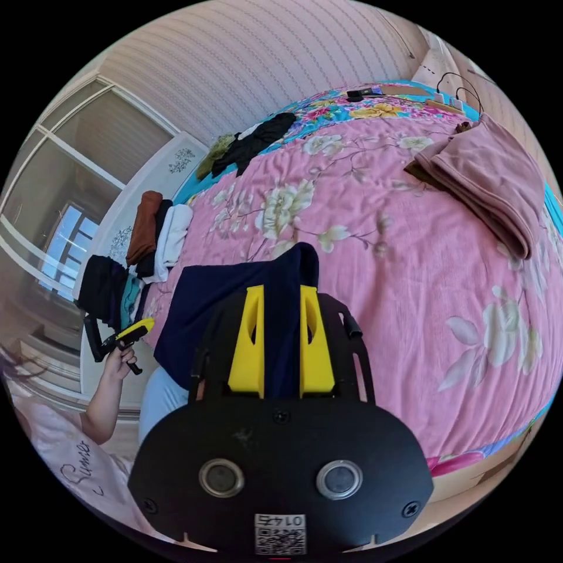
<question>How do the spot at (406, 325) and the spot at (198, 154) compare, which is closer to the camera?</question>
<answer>The spot at (406, 325) is nearer.</answer>
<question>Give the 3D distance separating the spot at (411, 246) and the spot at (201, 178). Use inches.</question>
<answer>They're about 52.5in apart.</answer>
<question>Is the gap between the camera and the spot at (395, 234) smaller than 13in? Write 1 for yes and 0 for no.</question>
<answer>1</answer>
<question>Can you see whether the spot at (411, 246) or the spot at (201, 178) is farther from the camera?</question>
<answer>That's the spot at (201, 178).</answer>
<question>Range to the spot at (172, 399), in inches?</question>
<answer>14.5in.</answer>
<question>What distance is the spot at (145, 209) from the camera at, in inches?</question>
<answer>Roughly 18.2in.</answer>
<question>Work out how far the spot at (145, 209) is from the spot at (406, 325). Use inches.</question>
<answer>Roughly 32.2in.</answer>
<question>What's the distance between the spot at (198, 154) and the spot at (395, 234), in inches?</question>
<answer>Straight line: 78.4in.</answer>
